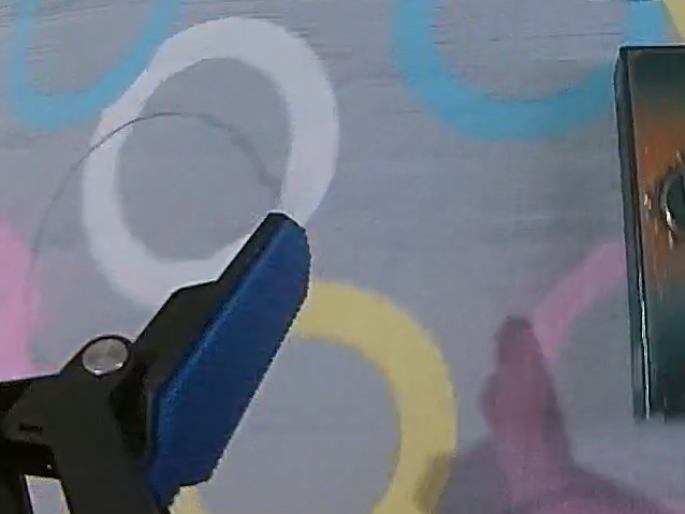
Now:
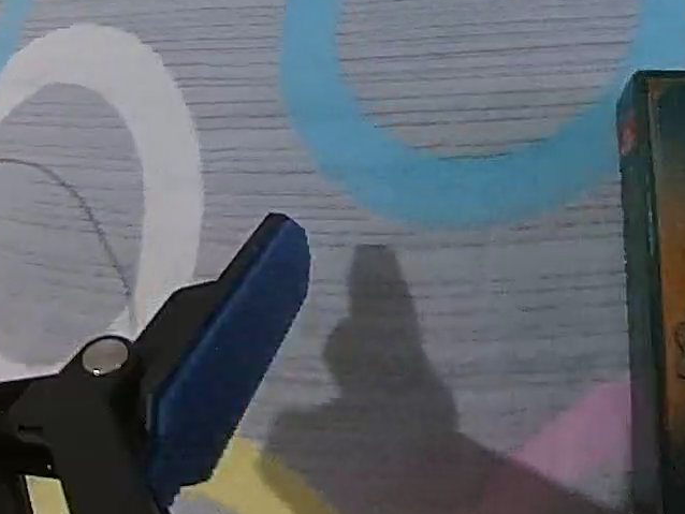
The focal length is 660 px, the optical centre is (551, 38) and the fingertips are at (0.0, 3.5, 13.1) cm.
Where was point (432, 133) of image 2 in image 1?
[497, 86]
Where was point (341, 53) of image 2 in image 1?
[435, 37]
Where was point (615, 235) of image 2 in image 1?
[614, 148]
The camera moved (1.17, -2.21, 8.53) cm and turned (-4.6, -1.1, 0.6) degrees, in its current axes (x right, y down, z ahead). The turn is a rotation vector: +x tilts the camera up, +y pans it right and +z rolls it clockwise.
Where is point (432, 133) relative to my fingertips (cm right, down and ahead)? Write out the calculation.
Match in image 1: (497, 86)
Lens distortion: small
With the camera's turn undone = (497, 86) rotated by (4.6, 1.1, -0.6) degrees = (510, 33)
Disparity in y = 33 - 133 = -100 px
Pixels from centre = 33 - 38 = -5 px
Depth = (focal length × move down - pixels from centre × move ahead) / disparity = (660 × (-2.21) - (-5) × 8.53) / (-100) = (-1458.6 - (-42.65)) / (-100) = -1415.95 / (-100) = 14.2 cm
Right of the camera = (x - centre x) × depth / focal length = (432 - 551) × 14.2 / 660 = -2.6 cm
Down from the camera = (y - centre y) × depth / focal length = (133 - 38) × 14.2 / 660 = 2.0 cm
Offset = (right, down, depth) - fingertips = (-2.6, 2.0, 14.2) - (0.0, 3.5, 13.1) = (-2.6, -1.5, 1.1) cm
Between the fingers? no
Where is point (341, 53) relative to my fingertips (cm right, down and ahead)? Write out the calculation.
Match in image 1: (435, 37)
Lens distortion: small
With the camera's turn undone = (435, 37) rotated by (4.6, 1.1, -0.6) degrees = (447, -15)
Disparity in x = 447 - 341 = 106 px
Pixels from centre = 447 - 551 = -104 px
Depth = (focal length × move right - pixels from centre × move ahead) / disparity = (660 × 1.17 - (-104) × 8.53) / 106 = (772.2 - (-887.12)) / 106 = 1659.32 / 106 = 15.7 cm
Right of the camera ≈ -5.2 cm
Down from the camera ≈ 0.4 cm
Offset = (right, down, depth) - fingertips = (-5.2, 0.4, 15.7) - (0.0, 3.5, 13.1) = (-5.2, -3.1, 2.6) cm
Between the fingers? no
